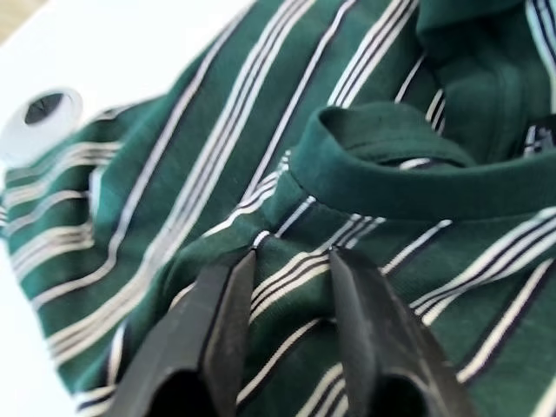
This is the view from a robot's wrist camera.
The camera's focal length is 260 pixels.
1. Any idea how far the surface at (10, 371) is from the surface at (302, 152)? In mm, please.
149 mm
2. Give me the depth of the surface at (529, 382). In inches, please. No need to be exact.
3 in
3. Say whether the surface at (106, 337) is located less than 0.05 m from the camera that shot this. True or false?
False
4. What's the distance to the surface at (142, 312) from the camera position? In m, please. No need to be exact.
0.09 m
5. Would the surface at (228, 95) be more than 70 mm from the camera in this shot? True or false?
True
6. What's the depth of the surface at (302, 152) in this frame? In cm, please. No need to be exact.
9 cm
